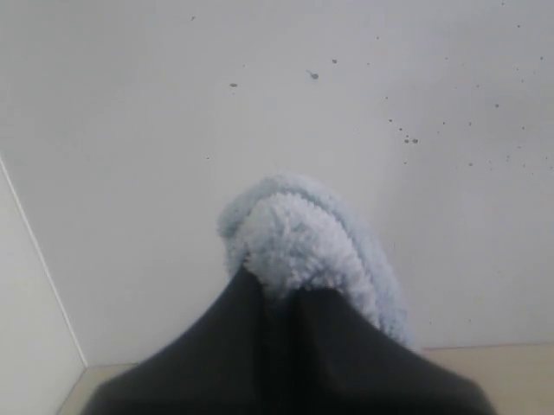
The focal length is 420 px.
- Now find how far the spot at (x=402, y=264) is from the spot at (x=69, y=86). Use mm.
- 490 mm
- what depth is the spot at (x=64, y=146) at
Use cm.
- 56.7 cm
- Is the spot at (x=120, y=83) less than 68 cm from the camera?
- Yes
